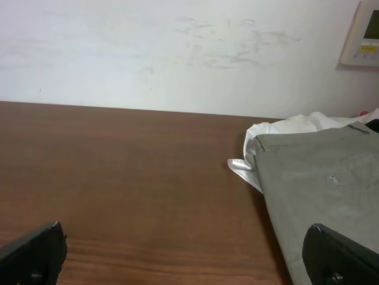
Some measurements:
The distance separating the trousers @ x=351, y=197 from the fingertips is 35.1 centimetres.
